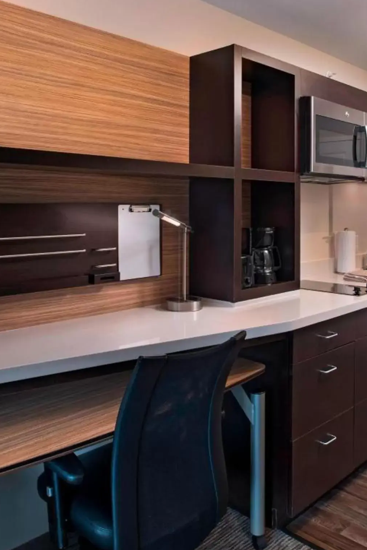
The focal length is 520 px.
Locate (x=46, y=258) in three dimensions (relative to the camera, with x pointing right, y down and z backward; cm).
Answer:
(-52, -7, -205)

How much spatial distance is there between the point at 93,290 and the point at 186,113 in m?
0.99

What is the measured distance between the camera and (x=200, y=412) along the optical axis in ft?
5.31

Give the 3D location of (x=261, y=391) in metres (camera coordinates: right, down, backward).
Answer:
(0.32, 0.47, -2.22)

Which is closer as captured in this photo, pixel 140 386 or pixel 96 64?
pixel 140 386

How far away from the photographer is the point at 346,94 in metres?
3.03

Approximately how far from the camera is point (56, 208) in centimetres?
206

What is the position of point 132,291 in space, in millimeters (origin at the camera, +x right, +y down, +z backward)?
(-227, 63, -2431)

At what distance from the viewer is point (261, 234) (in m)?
2.77

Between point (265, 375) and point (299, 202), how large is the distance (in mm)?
963

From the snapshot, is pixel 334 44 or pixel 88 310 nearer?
pixel 88 310

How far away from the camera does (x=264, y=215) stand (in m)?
2.85

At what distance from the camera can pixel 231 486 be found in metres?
2.52

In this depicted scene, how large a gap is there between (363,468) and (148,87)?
89.2 inches

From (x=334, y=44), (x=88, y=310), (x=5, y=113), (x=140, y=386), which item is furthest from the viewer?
(x=334, y=44)

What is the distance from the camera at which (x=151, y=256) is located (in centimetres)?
245

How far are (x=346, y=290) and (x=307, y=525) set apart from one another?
1.13 m

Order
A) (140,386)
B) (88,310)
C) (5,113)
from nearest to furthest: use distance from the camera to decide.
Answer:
1. (140,386)
2. (5,113)
3. (88,310)

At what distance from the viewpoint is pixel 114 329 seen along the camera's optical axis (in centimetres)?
203

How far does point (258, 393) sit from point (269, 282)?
2.36ft

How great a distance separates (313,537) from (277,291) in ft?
3.57

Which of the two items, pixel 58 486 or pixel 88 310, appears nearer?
pixel 58 486

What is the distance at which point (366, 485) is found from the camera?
273 cm
